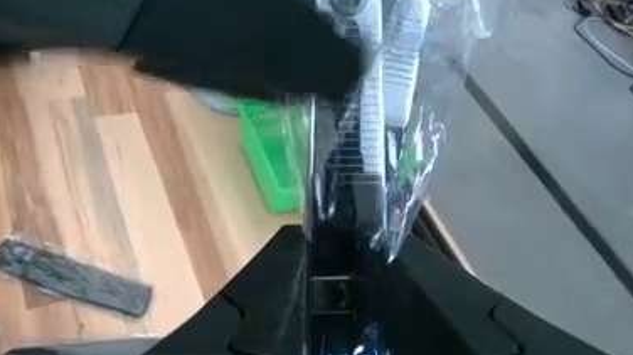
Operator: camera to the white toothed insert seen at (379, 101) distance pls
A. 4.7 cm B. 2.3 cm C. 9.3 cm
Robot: C. 9.3 cm
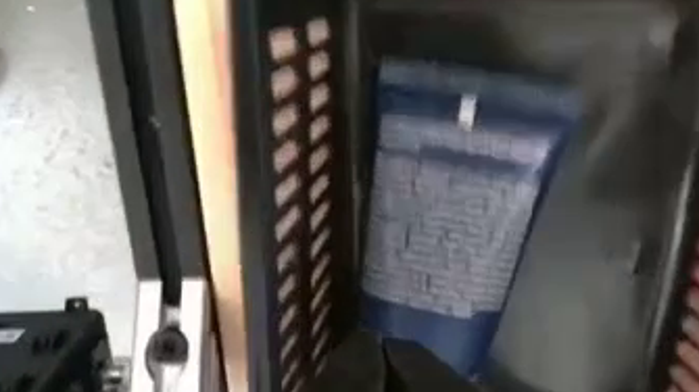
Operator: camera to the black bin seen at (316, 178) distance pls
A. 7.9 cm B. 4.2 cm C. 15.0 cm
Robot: C. 15.0 cm
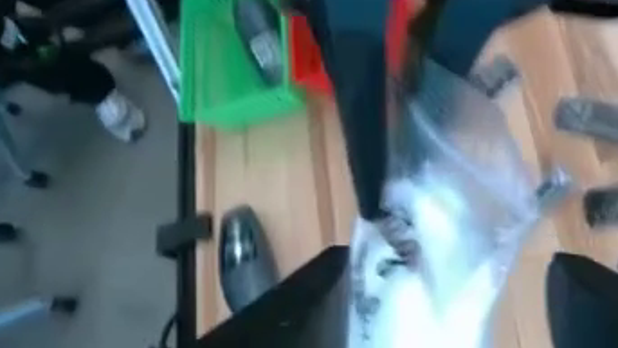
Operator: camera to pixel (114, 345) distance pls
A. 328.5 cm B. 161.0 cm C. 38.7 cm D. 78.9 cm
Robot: B. 161.0 cm
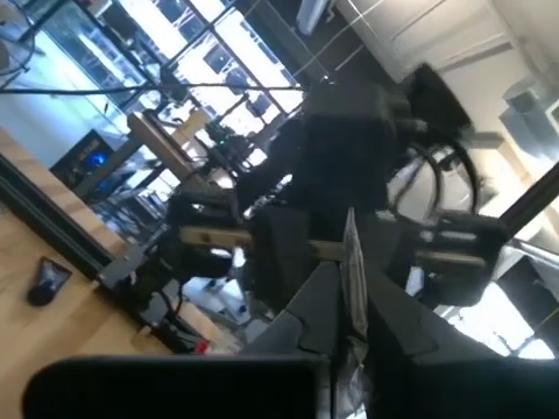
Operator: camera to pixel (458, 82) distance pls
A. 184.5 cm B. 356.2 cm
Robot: B. 356.2 cm
